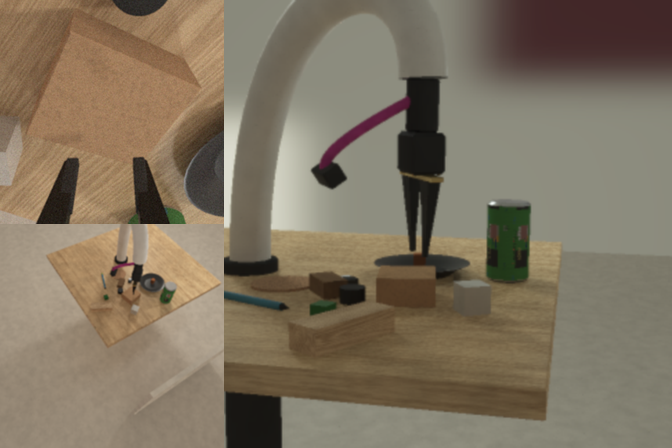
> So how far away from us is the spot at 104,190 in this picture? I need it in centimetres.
approximately 27.4 centimeters
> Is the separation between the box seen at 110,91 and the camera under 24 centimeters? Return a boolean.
true
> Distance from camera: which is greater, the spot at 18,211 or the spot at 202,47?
the spot at 18,211
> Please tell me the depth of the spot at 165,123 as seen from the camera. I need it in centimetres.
approximately 16.5 centimeters
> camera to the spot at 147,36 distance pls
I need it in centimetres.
approximately 16.6 centimeters
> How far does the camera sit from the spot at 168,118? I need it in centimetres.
approximately 16.3 centimeters
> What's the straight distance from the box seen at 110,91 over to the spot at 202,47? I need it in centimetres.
approximately 7.6 centimeters
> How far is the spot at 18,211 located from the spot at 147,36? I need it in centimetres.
approximately 23.2 centimeters
